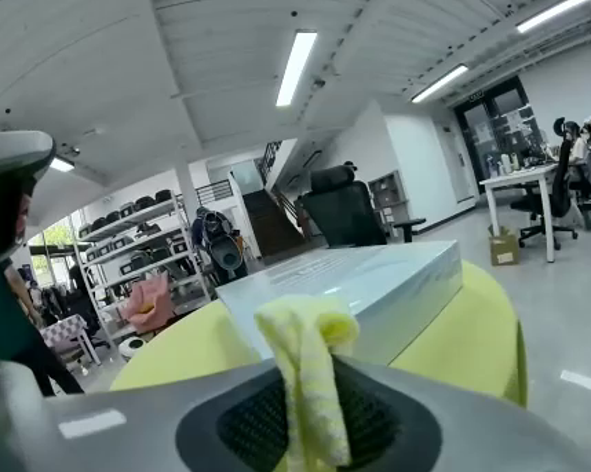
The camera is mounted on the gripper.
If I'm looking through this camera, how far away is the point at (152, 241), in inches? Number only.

115.9

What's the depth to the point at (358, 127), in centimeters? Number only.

388.7

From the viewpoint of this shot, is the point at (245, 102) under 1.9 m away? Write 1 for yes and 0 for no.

0

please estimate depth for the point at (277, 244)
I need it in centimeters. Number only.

599.6

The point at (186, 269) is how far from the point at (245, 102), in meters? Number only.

2.797

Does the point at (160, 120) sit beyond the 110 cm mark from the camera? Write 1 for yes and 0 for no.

1

